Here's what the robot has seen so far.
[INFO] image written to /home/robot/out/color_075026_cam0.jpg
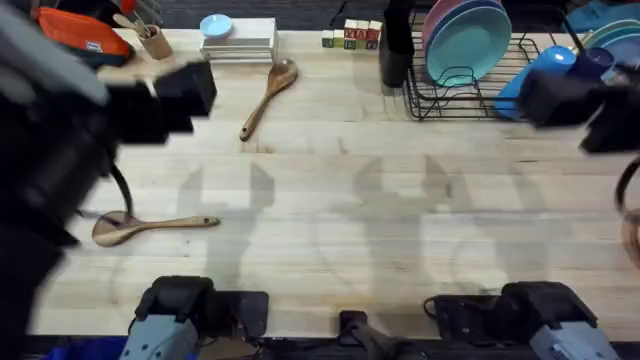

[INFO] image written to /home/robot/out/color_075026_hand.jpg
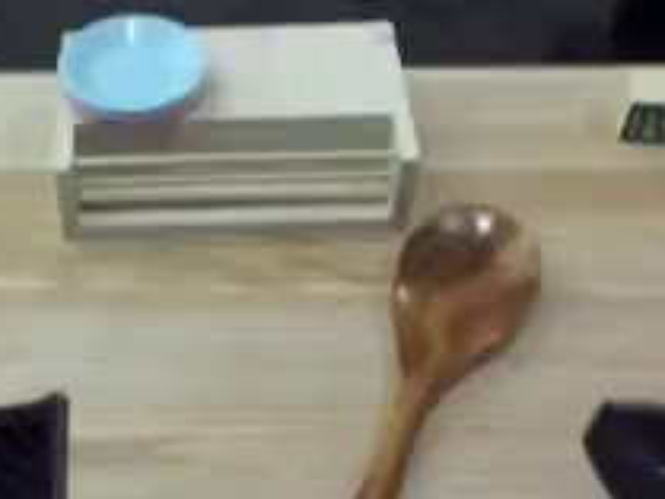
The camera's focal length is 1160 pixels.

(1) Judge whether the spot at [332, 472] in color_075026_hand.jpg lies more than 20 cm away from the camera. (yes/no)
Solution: yes
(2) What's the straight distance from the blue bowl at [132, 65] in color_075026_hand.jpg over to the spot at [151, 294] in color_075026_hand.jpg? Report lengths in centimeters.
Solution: 12.3
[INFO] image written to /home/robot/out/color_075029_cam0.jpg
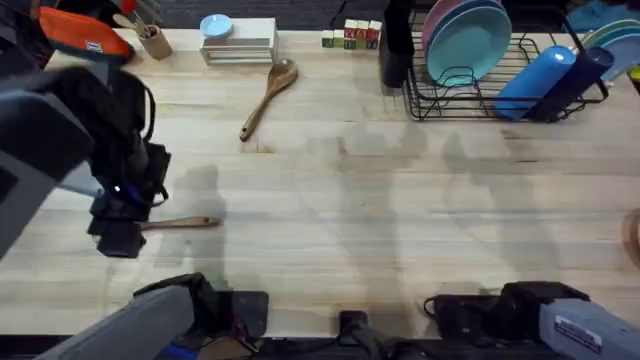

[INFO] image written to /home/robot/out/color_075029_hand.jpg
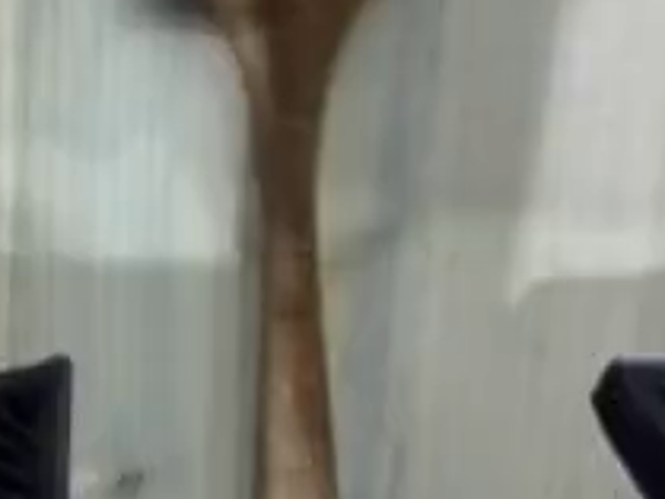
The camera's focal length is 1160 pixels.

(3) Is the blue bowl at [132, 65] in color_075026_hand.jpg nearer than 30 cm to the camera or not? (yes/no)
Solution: no
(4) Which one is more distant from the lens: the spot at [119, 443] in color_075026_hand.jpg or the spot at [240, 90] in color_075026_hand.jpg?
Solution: spot at [240, 90] in color_075026_hand.jpg
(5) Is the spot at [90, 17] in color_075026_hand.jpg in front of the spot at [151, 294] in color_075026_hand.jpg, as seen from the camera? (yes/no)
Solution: no
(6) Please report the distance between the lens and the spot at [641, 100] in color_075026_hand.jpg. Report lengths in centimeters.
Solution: 68.3
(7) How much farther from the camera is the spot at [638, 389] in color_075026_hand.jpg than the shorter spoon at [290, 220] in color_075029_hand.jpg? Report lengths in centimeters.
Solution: 33.1
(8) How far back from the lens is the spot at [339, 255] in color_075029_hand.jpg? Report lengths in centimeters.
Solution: 26.1
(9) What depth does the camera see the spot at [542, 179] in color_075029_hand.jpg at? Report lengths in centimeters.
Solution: 26.5
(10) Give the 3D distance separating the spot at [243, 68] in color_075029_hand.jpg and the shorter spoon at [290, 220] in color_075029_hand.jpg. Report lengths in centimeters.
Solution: 3.4
